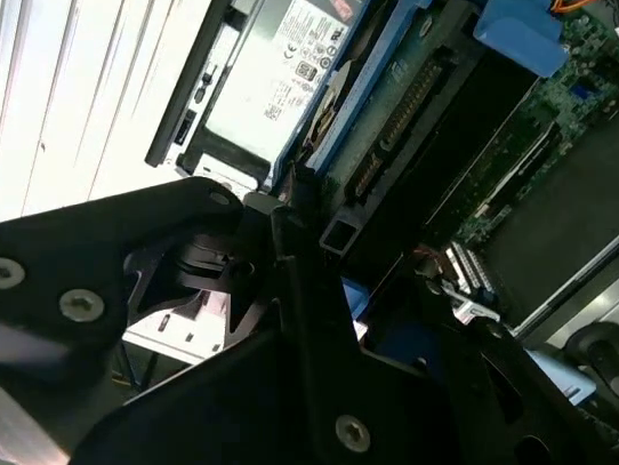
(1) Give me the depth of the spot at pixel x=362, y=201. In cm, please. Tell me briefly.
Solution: Roughly 11.8 cm.
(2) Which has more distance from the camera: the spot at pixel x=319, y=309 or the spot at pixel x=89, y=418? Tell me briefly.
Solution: The spot at pixel x=319, y=309 is farther.
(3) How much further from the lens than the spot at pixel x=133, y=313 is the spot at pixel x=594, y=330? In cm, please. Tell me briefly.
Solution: 52.4 cm.
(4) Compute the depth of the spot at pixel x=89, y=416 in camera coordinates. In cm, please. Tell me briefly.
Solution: It's roughly 6.4 cm from the lens.
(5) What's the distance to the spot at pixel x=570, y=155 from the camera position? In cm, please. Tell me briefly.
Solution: Looks like 45.7 cm.
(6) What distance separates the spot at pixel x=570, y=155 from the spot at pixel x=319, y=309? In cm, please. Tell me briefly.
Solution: They're about 46.5 cm apart.
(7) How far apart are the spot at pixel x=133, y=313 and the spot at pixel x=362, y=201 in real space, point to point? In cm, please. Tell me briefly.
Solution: Just about 6.1 cm.
